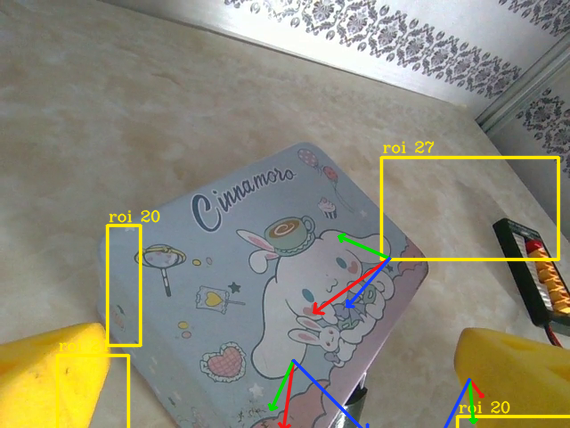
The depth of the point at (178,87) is 14 inches.
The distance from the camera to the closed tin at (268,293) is 7 inches.
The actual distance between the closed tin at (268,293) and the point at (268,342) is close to 1 inch.
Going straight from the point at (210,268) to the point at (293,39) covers 17 inches.
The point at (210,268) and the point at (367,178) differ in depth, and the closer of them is the point at (210,268).
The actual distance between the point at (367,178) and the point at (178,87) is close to 9 inches.
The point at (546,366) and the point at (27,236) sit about 10 inches from each other.
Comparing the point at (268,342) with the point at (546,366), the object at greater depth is the point at (268,342).
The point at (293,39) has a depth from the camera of 19 inches.
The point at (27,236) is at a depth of 8 inches.
